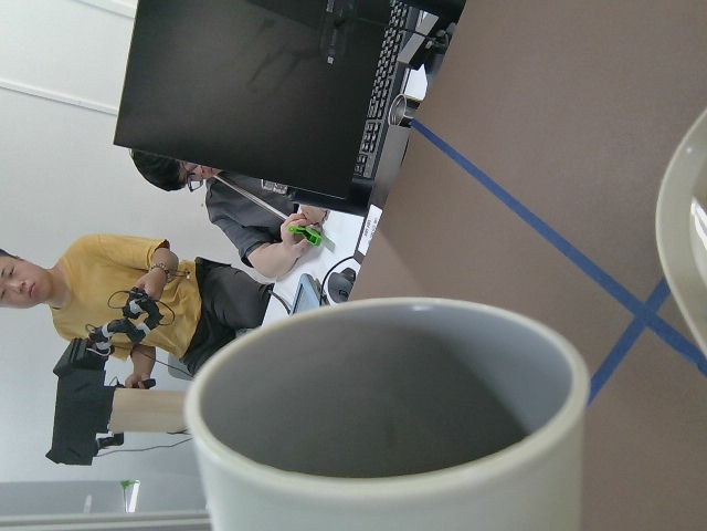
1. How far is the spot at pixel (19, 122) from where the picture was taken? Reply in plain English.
2.23 meters or so.
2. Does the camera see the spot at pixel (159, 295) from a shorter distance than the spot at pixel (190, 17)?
nope
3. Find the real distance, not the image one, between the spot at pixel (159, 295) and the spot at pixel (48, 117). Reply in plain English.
About 1.11 meters apart.
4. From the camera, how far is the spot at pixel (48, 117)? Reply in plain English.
About 2.26 meters from the camera.
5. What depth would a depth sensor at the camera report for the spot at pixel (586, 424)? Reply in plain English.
I'd estimate 0.36 meters.
